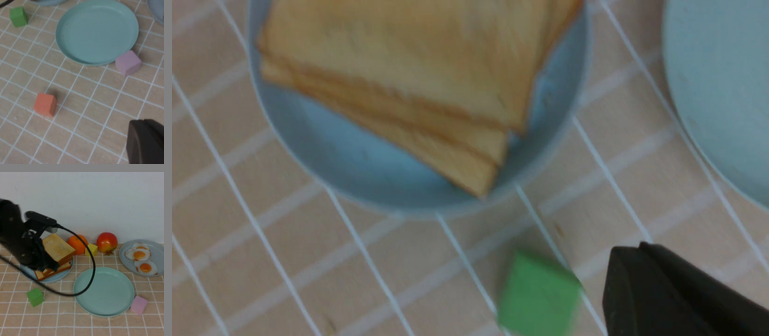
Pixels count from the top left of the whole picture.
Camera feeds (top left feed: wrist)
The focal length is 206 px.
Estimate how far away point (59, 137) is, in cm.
40.9
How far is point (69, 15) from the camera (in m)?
0.52
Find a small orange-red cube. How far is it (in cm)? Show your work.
Position in the image: (45, 104)
Edge pixels: (35, 102), (56, 107)
Apparent size = √((56 − 35)² + (107 − 102)²) = 22 px
Actual size ≈ 4.5 cm
Depth = focal length × actual size / apparent size = 206 × 4.5 / 22 = 42.1 cm
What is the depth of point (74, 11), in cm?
51.8
